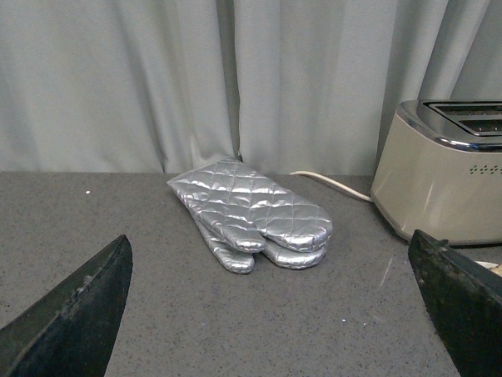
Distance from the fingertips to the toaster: 16.7 inches.
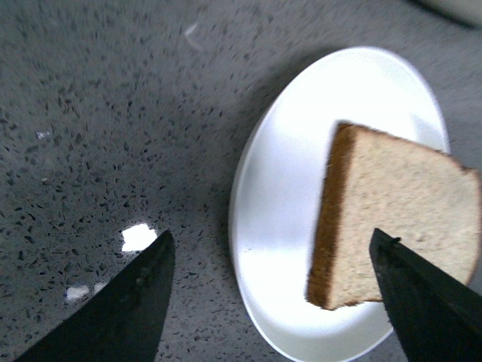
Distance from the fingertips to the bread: 4.3 inches.
